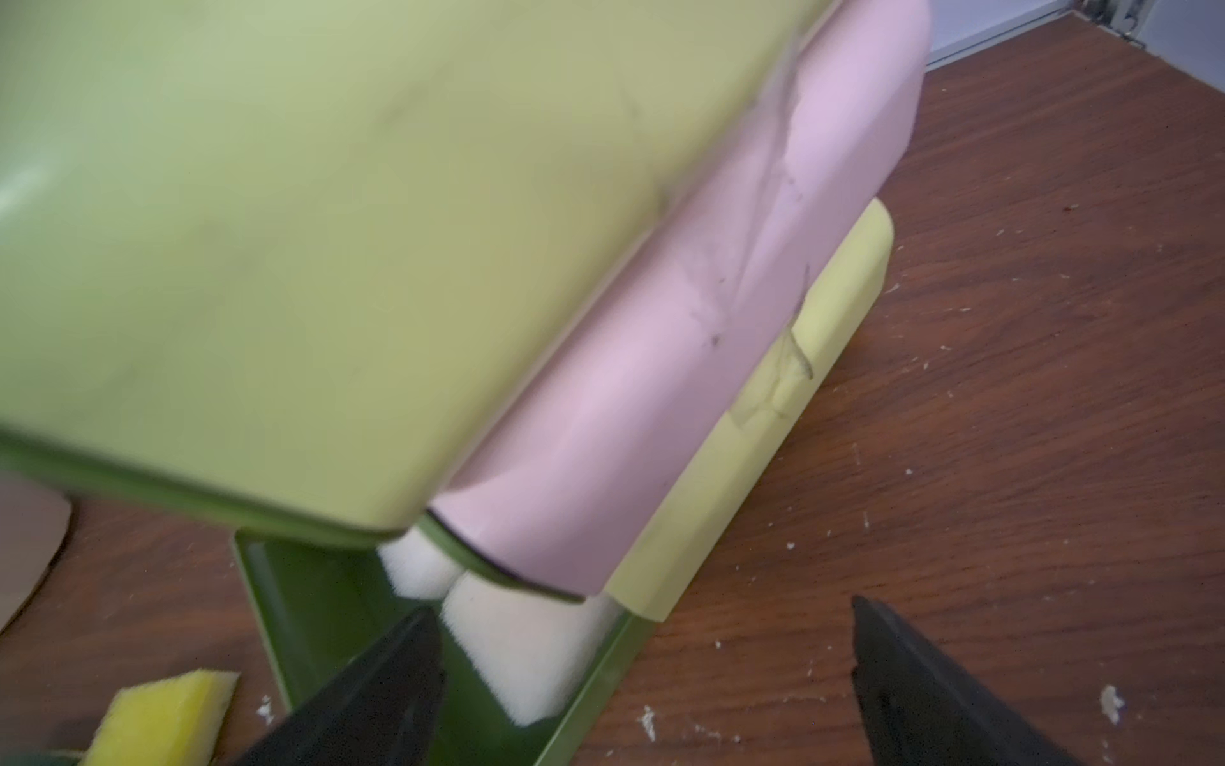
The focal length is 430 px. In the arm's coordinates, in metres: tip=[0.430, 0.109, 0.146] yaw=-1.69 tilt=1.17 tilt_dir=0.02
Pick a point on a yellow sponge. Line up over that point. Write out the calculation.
Yellow sponge: at (159, 727)
Spot straight below the gripper: (714, 691)
Gap right in the image: about -0.303 m
Gap up in the image: about -0.012 m
Image right, in the arm's axes = (cos(yaw), sin(yaw)) = (cos(-1.69), sin(-1.69)) = (-0.119, -0.993)
Image up, in the arm's axes = (-sin(yaw), cos(yaw)) = (0.993, -0.119)
Move = gap right * image right + gap up * image up = -0.303 * (-0.119, -0.993) + (-0.012) * (0.993, -0.119) = (0.024, 0.302) m
Goal = tip + move = (0.430, 0.109) + (0.024, 0.302) = (0.454, 0.411) m
Length of the move = sqrt(0.024^2 + 0.302^2) = 0.303 m
Lined up to begin with (within 0.02 m)? 0.303 >= 0.02, so no
